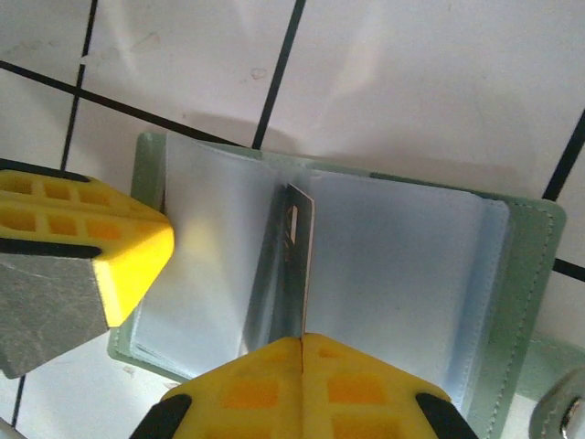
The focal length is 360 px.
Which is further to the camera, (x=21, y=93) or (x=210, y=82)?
(x=21, y=93)

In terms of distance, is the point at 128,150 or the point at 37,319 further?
the point at 128,150

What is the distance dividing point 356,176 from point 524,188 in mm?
52

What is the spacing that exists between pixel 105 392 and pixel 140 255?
104 millimetres

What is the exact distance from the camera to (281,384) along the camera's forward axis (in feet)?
0.220

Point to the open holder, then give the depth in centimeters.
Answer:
(411, 265), 11.4 centimeters

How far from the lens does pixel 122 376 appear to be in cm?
17.7

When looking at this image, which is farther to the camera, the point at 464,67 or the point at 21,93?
the point at 21,93

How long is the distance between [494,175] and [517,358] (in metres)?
0.059

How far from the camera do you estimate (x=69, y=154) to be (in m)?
0.177

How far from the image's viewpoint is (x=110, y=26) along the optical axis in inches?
6.36

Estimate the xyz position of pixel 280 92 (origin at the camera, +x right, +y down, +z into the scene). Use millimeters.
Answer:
(-5, -49, 136)

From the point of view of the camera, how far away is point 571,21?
0.104 meters

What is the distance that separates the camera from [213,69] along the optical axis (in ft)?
0.477

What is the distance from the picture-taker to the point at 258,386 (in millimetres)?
70

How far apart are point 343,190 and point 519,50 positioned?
6.8cm

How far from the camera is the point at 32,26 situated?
178 millimetres

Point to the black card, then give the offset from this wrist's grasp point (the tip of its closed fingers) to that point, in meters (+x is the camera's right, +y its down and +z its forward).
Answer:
(299, 248), offset (0.000, -0.026, 0.026)

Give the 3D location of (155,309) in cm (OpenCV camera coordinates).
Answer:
(-5.9, 3.7, 15.5)
